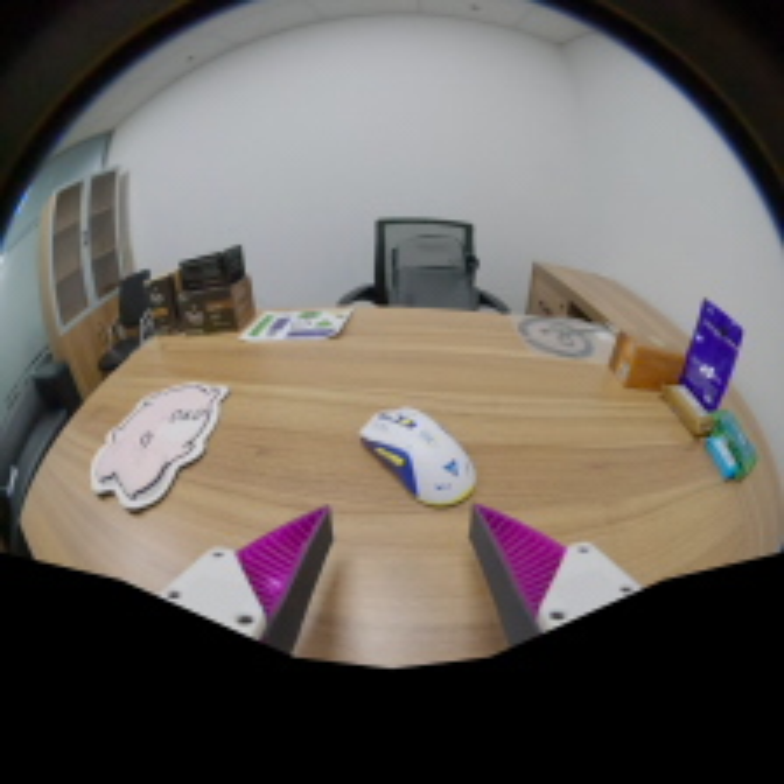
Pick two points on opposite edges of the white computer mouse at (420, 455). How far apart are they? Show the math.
Physical span ≈ 5.9 cm
Edge pixels: (398, 478), (445, 431)
Span in the image = √((445 - 398)² + (478 - 431)²) = 66 px
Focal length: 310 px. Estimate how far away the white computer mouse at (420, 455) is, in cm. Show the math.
Depth = focal length × physical span / span in the image = 310 × 5.9 / 66 = 27.7 cm
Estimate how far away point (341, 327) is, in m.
0.533
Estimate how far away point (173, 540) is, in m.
0.196
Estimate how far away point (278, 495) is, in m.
0.253
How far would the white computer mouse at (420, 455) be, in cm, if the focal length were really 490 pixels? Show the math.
Depth = focal length × physical span / span in the image = 490 × 5.9 / 66 = 43.8 cm
